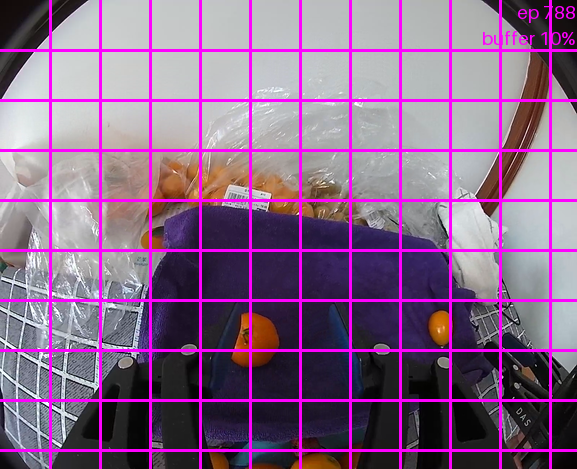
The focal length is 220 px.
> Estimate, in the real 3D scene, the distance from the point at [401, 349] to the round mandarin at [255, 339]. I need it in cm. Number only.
15.6
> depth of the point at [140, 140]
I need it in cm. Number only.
25.7
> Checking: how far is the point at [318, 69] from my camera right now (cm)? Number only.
23.5
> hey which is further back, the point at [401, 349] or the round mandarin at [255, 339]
point at [401, 349]
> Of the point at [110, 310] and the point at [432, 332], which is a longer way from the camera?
point at [432, 332]
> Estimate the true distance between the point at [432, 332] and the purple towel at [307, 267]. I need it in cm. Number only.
16.9
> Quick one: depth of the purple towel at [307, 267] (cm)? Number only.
24.0
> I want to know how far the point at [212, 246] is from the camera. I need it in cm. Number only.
21.6
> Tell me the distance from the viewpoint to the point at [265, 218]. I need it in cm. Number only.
23.3
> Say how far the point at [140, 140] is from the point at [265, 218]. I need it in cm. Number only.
24.6
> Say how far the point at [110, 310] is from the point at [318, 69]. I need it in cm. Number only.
38.5
